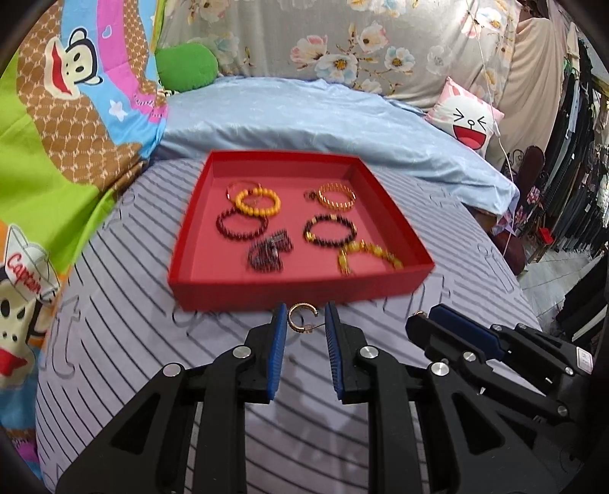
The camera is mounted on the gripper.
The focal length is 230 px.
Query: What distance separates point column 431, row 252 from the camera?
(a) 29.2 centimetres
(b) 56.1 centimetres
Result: a
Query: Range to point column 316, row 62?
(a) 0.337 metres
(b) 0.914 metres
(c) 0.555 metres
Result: b
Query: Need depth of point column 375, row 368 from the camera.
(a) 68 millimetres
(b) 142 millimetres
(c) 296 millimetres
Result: a
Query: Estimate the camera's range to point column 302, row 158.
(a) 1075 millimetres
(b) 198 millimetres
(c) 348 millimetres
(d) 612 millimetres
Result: c
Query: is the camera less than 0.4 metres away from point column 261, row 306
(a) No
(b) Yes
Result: b
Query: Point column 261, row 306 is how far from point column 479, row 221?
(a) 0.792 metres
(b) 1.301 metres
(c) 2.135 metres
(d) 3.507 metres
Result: a
